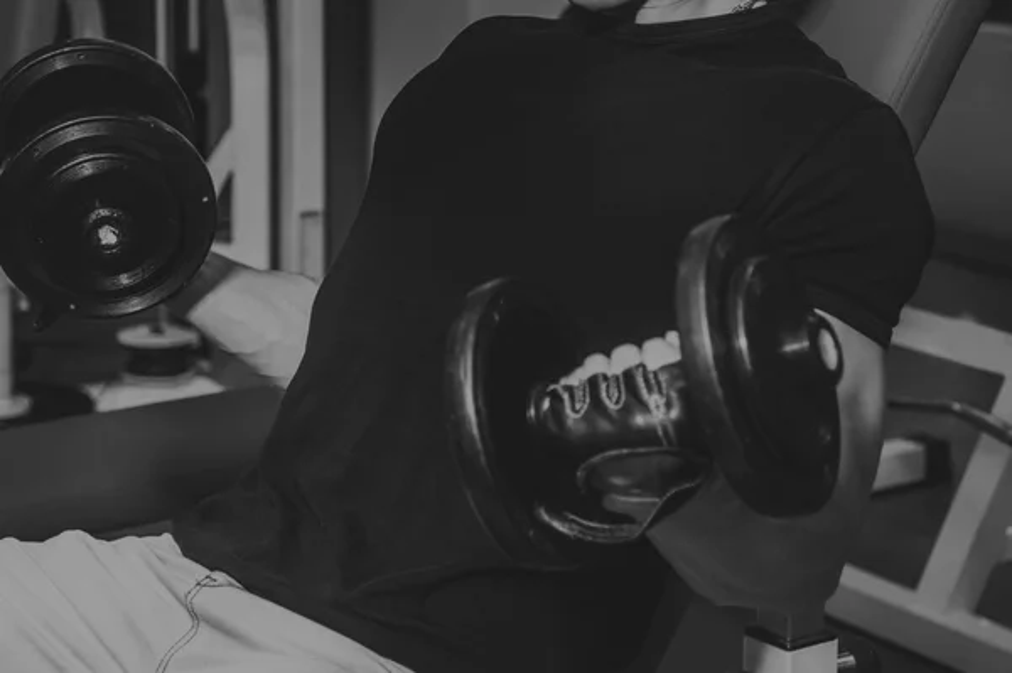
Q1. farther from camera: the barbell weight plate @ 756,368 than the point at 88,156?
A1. no

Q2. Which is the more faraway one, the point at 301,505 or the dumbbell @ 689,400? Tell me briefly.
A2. Farther: the point at 301,505

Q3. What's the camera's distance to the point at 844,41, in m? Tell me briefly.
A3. Close to 2.53 m.

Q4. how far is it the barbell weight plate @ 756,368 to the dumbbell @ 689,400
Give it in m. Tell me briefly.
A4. 0.10 m

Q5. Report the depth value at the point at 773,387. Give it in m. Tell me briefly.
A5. The camera is 1.70 m from the point at 773,387.

